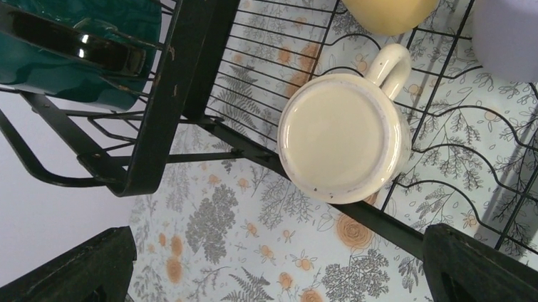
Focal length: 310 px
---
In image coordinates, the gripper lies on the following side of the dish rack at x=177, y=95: right.
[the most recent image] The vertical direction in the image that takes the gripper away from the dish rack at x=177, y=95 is down.
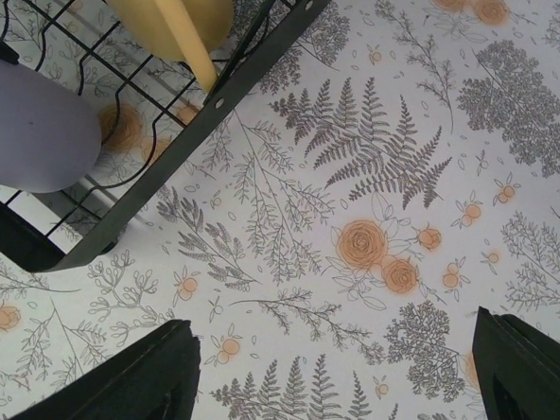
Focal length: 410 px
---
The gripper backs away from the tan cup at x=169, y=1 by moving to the right.
